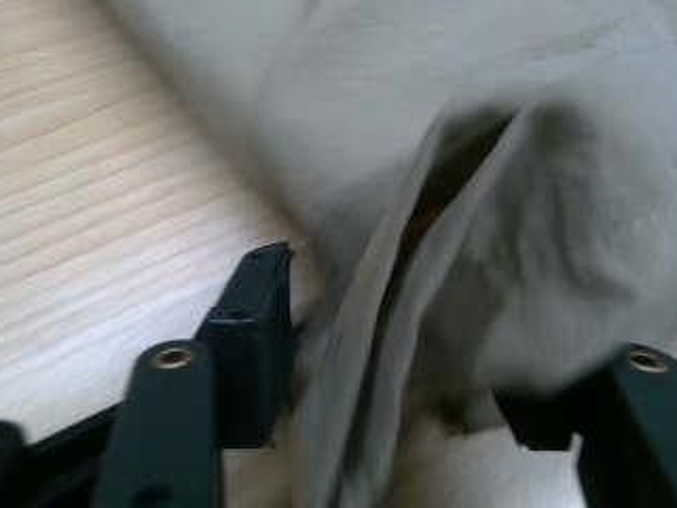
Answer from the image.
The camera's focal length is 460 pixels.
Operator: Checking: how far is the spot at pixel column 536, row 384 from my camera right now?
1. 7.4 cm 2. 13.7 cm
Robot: 1
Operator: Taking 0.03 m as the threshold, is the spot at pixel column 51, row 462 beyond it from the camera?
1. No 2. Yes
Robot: 2
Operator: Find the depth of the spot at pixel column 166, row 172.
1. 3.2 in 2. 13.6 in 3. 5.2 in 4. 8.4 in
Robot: 3
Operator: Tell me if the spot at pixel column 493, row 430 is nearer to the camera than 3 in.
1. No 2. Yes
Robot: 1
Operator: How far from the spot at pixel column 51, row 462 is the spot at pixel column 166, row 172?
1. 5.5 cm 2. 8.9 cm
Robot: 2
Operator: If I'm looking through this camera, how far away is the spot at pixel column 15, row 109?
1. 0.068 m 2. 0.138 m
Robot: 2
